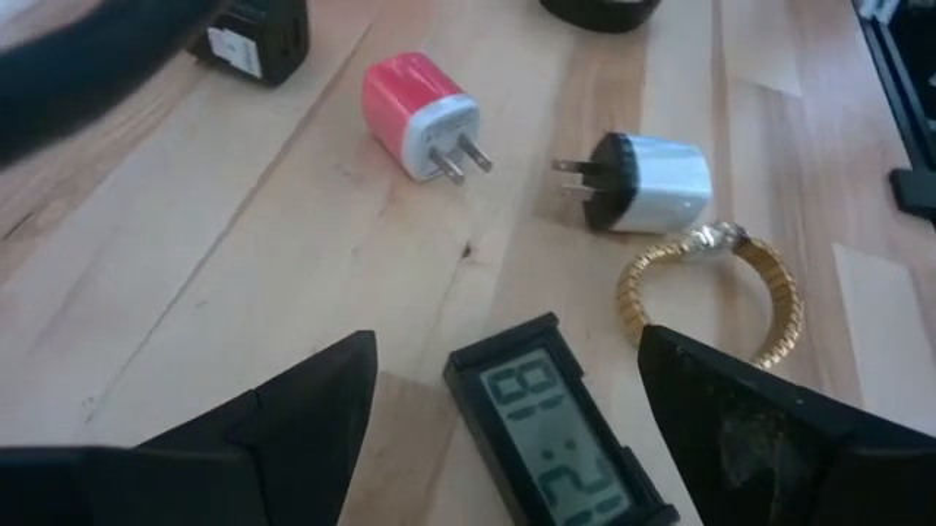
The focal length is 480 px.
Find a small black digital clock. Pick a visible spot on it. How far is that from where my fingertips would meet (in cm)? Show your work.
Where the fingertips would meet: at (514, 350), depth ~ 11.0 cm
Small black digital clock: at (563, 437), depth ~ 12.3 cm
Forward = object depth - fingertip depth = 12.3 - 11.0 = 1.3 cm
Right of the fingertips ~ 1.4 cm
Down from the fingertips ~ 2.5 cm
Total distance = sqrt(forward**2 + right**2 + down**2) = sqrt(1.3**2 + 1.4**2 + 2.5**2) = 3.1 cm
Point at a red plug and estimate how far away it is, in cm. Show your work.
Pixel: (417, 119)
Edge pixels: (374, 64), (462, 160)
Apparent span = sqrt((462 - 374)**2 + (160 - 64)**2) = 130 px
True span ~ 4.5 cm
Distance from the camera = focal length * true span / apparent span = 480 * 4.5 / 130 = 16.6 cm
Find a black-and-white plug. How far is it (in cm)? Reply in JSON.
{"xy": [642, 184], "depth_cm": 15.7}
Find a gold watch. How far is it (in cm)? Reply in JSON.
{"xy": [731, 285], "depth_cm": 17.4}
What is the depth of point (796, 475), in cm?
6.3
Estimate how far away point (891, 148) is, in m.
0.241
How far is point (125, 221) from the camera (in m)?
0.146
